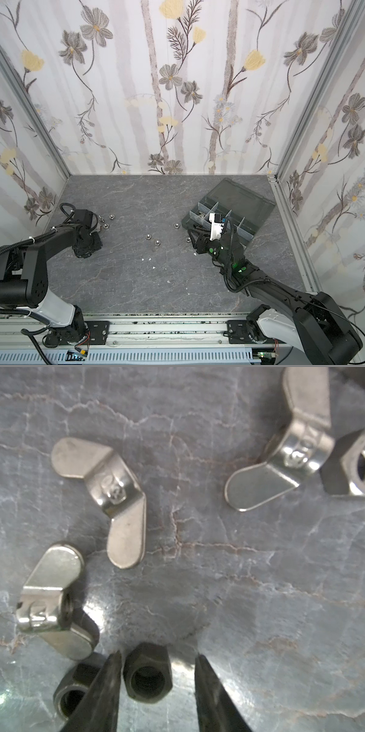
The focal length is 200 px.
Input: Can you see whether the silver hex nut at (364, 461) or pixel (37, 384) is farther from the camera? Reply in plain English.
Output: Of the pair the silver hex nut at (364, 461) and pixel (37, 384), the one farther out is the silver hex nut at (364, 461).
Input: Looking at this photo, what's the depth of pixel (350, 698)? In millimeters, please. Reply in plain English.
Output: The depth at pixel (350, 698) is 118 mm.
Input: quick check: pixel (38, 615) or the black nut at (149, 678) closer to cam? Reply in plain English.
Output: Between pixel (38, 615) and the black nut at (149, 678), the one closer to the camera is pixel (38, 615).
Input: Which is the more faraway one, pixel (313, 663) or pixel (277, 460)? Reply in plain English.
Output: When pixel (313, 663) and pixel (277, 460) are compared by camera distance, the farther is pixel (313, 663).
